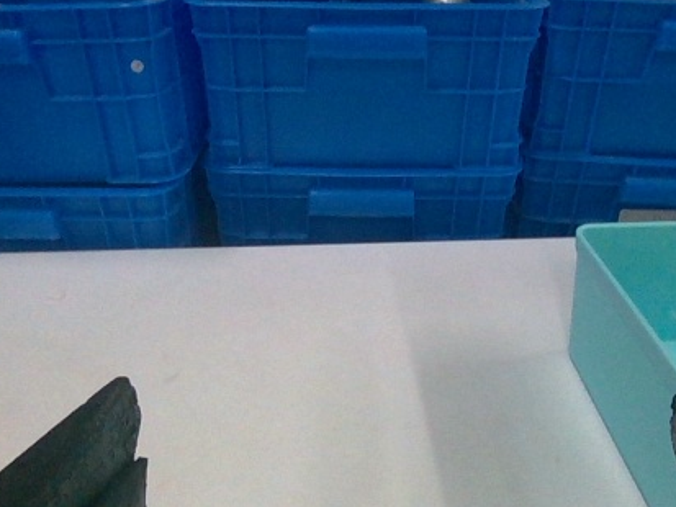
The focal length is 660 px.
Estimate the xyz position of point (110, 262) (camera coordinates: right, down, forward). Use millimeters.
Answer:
(-203, 8, 596)

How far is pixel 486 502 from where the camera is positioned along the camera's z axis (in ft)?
1.228

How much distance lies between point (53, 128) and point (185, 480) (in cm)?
34.0

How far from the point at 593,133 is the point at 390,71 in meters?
0.227

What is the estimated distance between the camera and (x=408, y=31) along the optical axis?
1.816 feet

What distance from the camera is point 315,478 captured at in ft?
1.287

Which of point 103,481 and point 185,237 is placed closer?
point 103,481

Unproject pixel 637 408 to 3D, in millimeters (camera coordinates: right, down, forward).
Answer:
(168, 87, 367)

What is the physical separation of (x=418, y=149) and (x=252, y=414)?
31.0cm

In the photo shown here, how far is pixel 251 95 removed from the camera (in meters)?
0.603

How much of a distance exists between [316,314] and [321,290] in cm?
3.4

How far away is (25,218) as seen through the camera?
60.1cm

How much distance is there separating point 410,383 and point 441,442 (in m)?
0.055

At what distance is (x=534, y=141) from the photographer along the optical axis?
668mm

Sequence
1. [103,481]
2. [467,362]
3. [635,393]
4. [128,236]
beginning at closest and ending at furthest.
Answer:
[103,481], [635,393], [467,362], [128,236]

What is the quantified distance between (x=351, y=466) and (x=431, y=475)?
48 millimetres

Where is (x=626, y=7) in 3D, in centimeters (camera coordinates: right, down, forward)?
(26.3, -22.6, 58.9)

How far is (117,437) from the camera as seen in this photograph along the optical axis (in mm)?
95

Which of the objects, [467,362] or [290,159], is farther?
[290,159]

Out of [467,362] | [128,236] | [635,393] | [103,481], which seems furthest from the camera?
[128,236]

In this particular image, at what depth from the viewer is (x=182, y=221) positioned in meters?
0.640

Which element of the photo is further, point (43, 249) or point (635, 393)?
point (43, 249)

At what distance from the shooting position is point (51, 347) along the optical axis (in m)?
0.501
